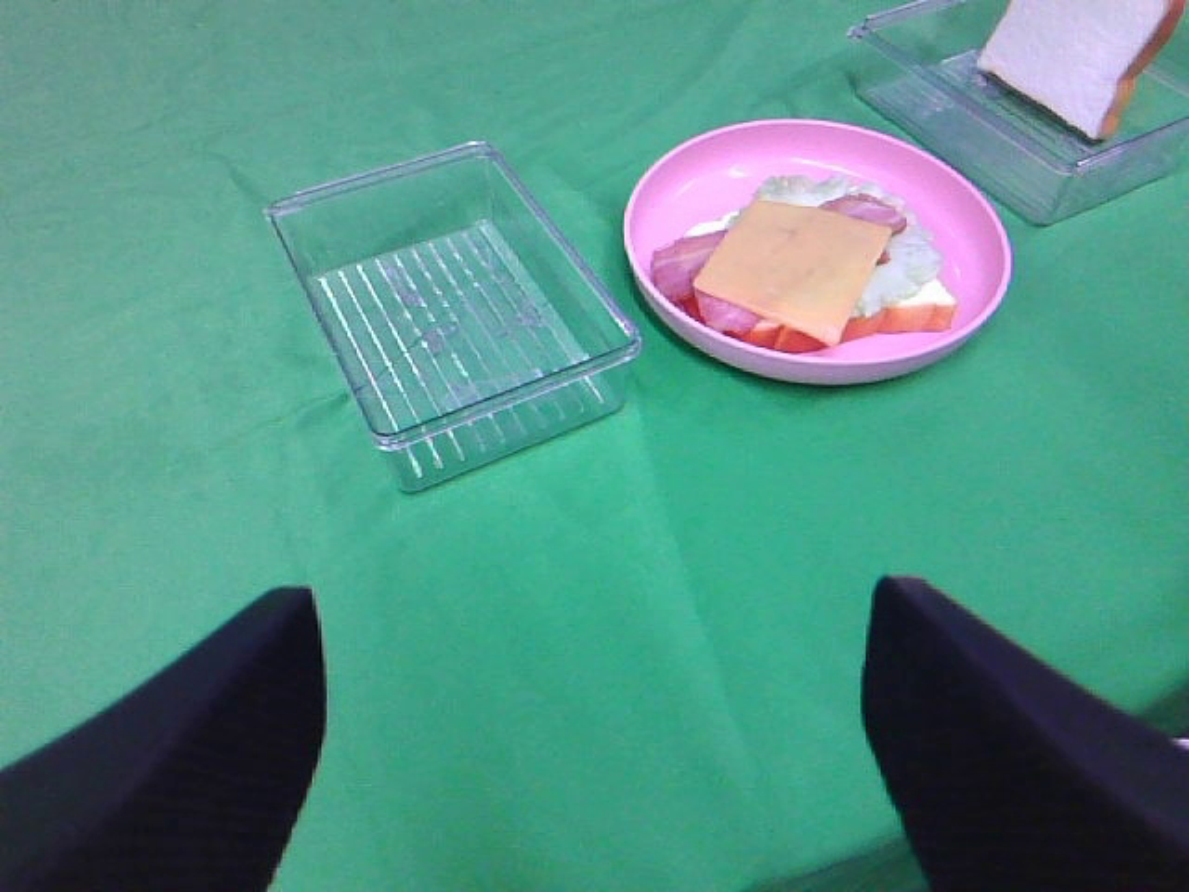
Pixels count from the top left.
need width of the cheese slice at 794,264
Measure in cm. No need to be exact. Don't use digits.
Eight centimetres.
Quick one: depth of the plate at 708,177? Measure in cm. No need to be exact. Don't use digits.
Fifty-seven centimetres.
Looking at this photo, what's the depth of the bread slice at 1074,56? Measure in cm. No need to be exact. Don't use digits.
Sixty-one centimetres.
